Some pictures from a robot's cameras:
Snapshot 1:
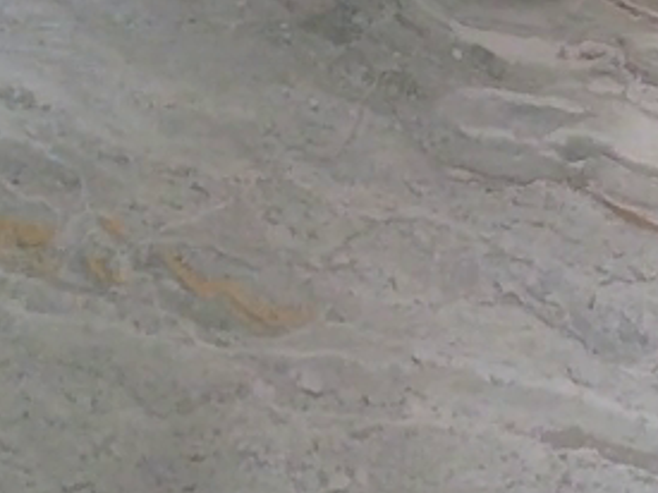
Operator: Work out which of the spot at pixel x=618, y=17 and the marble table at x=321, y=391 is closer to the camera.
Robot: marble table at x=321, y=391
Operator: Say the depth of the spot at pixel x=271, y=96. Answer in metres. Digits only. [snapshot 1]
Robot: 0.216
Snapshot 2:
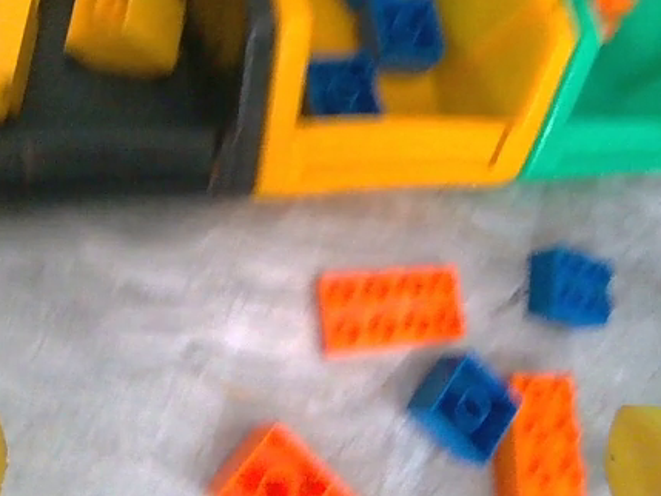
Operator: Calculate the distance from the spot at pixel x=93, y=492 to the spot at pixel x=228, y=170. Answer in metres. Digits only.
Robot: 0.119
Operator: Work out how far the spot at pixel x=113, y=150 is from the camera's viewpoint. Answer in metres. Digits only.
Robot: 0.190
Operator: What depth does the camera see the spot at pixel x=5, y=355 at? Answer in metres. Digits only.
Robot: 0.202
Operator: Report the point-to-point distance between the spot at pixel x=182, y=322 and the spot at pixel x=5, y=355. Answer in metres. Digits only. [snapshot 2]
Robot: 0.062
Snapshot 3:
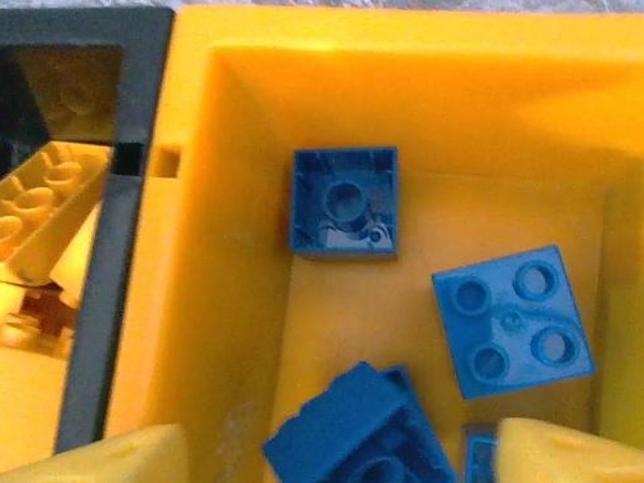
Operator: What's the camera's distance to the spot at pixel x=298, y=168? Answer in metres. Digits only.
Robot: 0.152
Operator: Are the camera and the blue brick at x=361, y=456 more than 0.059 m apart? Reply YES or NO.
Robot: YES.
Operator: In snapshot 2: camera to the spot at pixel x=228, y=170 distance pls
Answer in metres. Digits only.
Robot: 0.207
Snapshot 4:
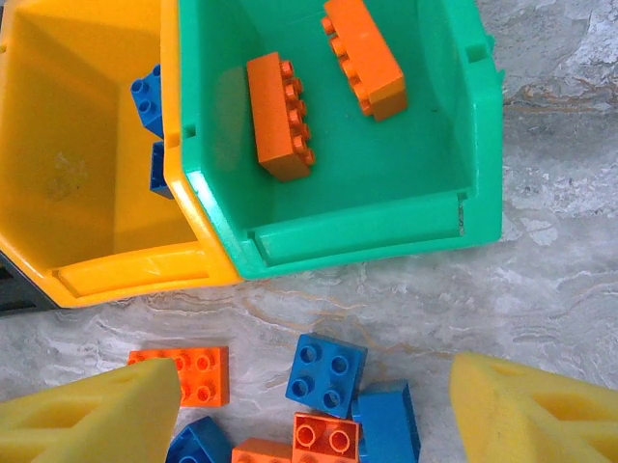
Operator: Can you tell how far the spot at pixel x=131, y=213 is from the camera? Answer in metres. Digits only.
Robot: 0.255
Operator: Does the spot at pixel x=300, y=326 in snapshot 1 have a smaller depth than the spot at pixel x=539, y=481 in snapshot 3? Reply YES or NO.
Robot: NO.
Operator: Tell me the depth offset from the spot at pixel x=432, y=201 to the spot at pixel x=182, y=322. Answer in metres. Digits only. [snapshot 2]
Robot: -0.057
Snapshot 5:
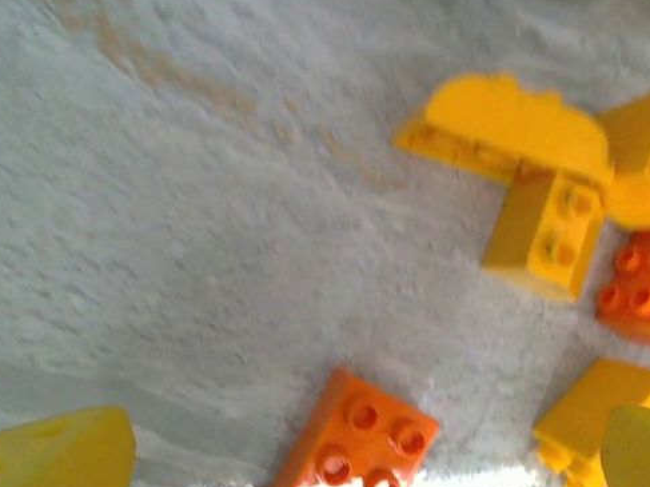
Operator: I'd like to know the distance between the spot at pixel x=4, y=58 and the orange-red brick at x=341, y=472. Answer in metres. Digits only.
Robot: 0.151
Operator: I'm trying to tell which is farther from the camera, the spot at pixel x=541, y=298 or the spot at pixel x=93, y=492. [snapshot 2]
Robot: spot at pixel x=541, y=298
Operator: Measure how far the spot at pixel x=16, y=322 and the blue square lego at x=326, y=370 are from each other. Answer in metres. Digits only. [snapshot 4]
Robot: 0.244
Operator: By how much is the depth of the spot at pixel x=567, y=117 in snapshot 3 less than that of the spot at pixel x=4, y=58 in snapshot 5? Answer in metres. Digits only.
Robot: 0.042
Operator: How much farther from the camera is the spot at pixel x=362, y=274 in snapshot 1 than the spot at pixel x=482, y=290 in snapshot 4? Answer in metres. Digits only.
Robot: 0.027
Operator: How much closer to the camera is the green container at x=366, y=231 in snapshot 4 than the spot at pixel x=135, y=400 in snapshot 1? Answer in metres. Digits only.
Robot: 0.032
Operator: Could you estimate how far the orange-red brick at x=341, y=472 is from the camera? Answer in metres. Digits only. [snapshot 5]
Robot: 0.147
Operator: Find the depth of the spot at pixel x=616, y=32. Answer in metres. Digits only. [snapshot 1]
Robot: 0.233
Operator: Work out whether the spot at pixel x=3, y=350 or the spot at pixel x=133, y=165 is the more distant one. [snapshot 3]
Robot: spot at pixel x=3, y=350
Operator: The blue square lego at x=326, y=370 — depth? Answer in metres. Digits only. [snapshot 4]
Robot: 0.179
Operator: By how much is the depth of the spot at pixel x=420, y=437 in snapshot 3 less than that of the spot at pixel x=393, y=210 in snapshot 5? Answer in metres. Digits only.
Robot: 0.047
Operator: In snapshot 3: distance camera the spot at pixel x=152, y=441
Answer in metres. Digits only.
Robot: 0.081
